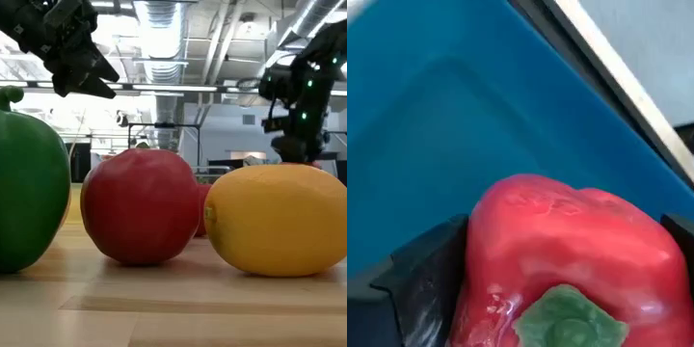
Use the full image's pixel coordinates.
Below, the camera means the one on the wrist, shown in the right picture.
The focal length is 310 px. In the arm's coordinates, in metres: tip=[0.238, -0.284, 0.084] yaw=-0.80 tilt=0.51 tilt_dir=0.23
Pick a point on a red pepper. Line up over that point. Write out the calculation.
Red pepper: at (576, 260)
Spot straight below the gripper: (567, 229)
Gap right in the picture ~ -0.008 m (as if seen from straight overhead; perspective puts the point's pixel right of the landing spot)
Gap up in the picture ~ -0.005 m
Picture right, in the arm's axes = (cos(yaw), sin(yaw)) = (cos(-0.80), sin(-0.80)) = (0.697, -0.717)
Picture up, in the arm's axes = (-sin(yaw), cos(yaw)) = (0.717, 0.697)
Move = gap right * picture right + gap up * picture up = -0.008 * (0.697, -0.717) + (-0.005) * (0.717, 0.697) = (-0.009, 0.002) m
New position = tip + move = (0.238, -0.284) + (-0.009, 0.002) = (0.229, -0.282) m
Distance to move = sqrt((-0.009)**2 + 0.002**2) = 0.009 m
Lined up before the move (within 0.02 m)? 0.009 < 0.02, so yes
